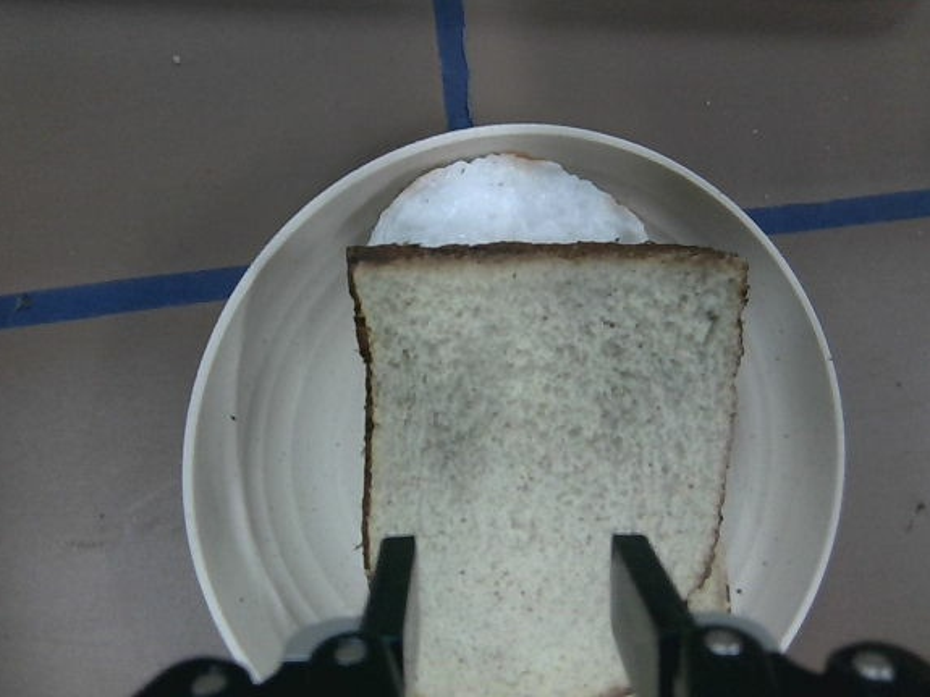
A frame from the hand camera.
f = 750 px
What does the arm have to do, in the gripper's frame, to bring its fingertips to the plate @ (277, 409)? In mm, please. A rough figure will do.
Left by 66 millimeters / up by 20 millimeters / forward by 68 millimeters.
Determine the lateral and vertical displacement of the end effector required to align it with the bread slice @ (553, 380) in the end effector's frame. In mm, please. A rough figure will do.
Right by 14 millimeters / up by 34 millimeters.
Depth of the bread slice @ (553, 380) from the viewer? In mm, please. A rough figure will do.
200 millimeters.
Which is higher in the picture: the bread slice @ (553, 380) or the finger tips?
The bread slice @ (553, 380).
